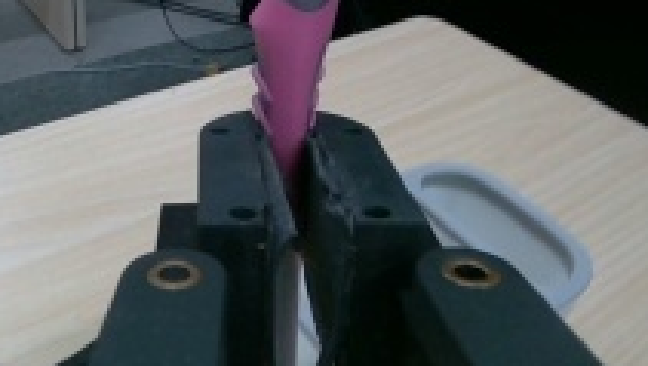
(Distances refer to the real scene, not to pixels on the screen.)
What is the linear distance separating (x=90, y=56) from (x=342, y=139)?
1.744 metres

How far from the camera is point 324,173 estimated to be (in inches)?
3.68

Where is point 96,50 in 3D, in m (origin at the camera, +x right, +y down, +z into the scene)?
(-0.613, -0.355, 1.718)

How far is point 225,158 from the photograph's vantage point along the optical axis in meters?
0.093

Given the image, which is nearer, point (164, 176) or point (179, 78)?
point (164, 176)

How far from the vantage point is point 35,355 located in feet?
1.029

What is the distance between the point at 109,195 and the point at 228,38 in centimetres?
156.4

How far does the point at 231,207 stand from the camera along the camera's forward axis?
8.0 cm

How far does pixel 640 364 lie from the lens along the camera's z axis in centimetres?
38.7

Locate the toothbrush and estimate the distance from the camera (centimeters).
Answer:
(299, 59), 9.6 centimeters

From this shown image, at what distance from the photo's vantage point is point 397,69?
59.5 cm

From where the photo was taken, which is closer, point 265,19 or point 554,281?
point 265,19

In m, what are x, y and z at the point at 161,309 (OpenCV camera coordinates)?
(-0.016, 0.012, 0.065)

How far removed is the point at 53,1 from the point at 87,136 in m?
1.415

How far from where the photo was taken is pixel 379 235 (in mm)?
79

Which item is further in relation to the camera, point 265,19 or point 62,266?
point 62,266

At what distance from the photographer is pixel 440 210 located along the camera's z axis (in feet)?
0.895

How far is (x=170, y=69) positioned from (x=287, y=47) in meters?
1.701
